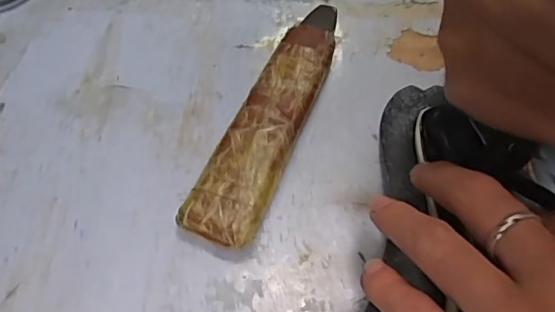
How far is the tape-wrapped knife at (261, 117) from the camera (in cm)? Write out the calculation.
Edge pixels: (326, 4), (208, 240)
Physical span across the line of sight ≈ 16.0 cm
Span in pixels = sqrt((326 - 208)^2 + (240 - 4)^2) = 264 px
Focal length ≈ 500 px
Depth = focal length * physical span / span in pixels = 500 * 16.0 / 264 = 30.3 cm
